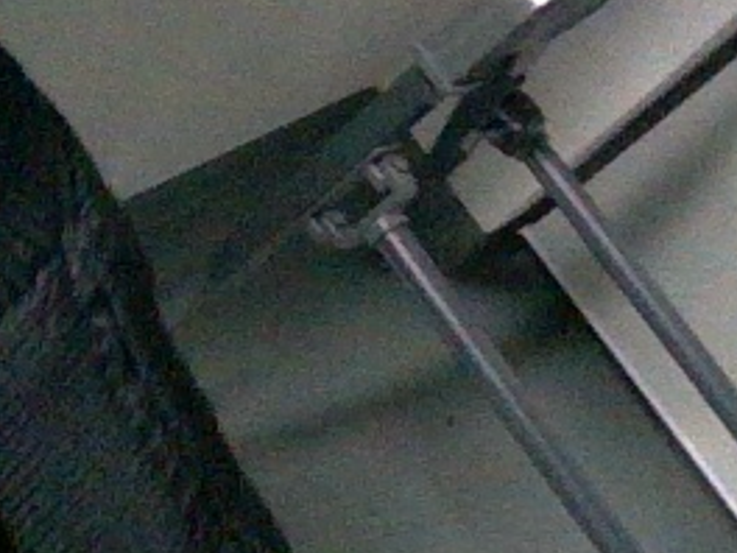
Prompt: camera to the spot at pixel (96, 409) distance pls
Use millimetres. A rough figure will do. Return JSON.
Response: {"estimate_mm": 85}

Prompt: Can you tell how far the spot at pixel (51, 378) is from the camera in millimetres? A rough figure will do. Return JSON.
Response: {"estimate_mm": 84}

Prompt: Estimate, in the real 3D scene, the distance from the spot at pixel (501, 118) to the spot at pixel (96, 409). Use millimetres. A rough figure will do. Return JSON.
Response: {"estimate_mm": 811}

